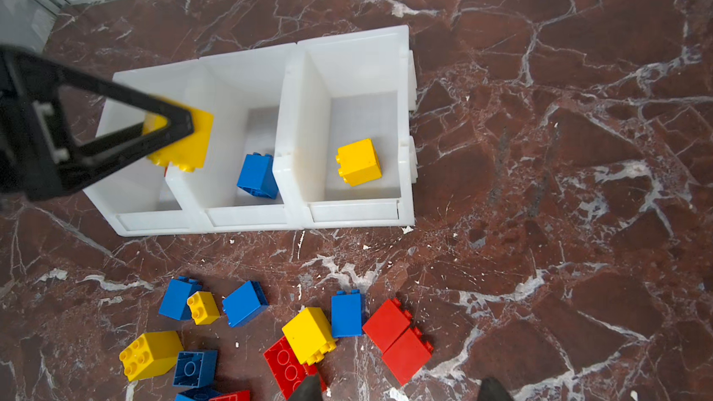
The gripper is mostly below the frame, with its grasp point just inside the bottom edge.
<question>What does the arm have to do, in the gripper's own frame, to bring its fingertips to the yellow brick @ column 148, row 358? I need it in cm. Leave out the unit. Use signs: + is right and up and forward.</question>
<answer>-25.8, -15.8, 14.0</answer>
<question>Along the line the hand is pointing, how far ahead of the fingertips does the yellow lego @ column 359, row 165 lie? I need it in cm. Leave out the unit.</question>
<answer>23.9</answer>
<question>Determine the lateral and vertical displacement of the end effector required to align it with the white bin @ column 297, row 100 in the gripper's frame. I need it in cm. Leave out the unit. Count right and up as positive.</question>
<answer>-10.3, 6.4</answer>
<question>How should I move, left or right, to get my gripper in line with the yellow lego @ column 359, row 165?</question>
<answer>left</answer>
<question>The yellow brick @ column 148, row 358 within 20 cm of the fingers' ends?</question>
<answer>No</answer>
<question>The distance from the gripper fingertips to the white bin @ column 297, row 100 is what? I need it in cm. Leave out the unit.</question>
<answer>27.4</answer>
